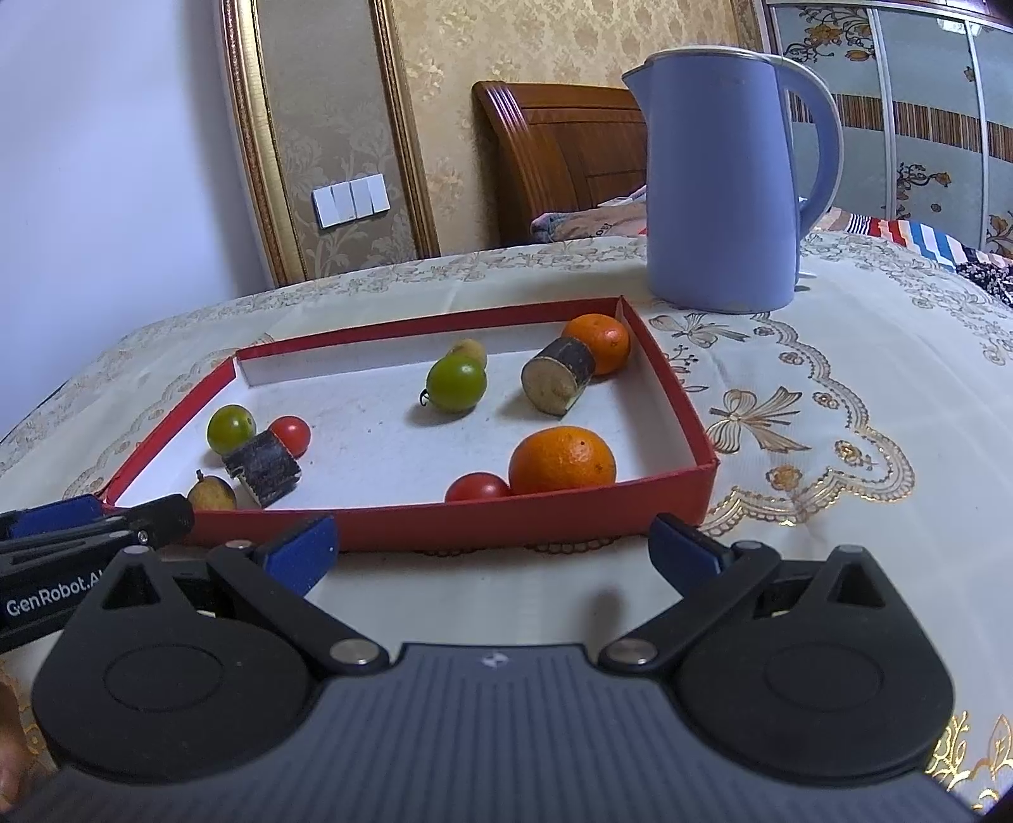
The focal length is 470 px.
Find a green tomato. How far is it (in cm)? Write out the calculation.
Location: (455, 384)
Edge pixels: (439, 408), (472, 359)
Size in the image = √((472 − 439)² + (408 − 359)²) = 59 px
Actual size ≈ 3.5 cm
Distance from the camera = focal length × actual size / size in the image = 470 × 3.5 / 59 = 27.9 cm
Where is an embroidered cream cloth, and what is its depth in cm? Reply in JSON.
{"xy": [856, 409], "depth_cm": 22.3}
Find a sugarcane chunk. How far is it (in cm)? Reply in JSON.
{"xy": [261, 464], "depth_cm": 22.4}
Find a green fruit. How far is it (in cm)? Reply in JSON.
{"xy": [230, 427], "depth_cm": 26.9}
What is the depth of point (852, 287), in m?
0.384
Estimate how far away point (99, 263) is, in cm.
71.1
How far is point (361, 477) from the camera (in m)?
0.248
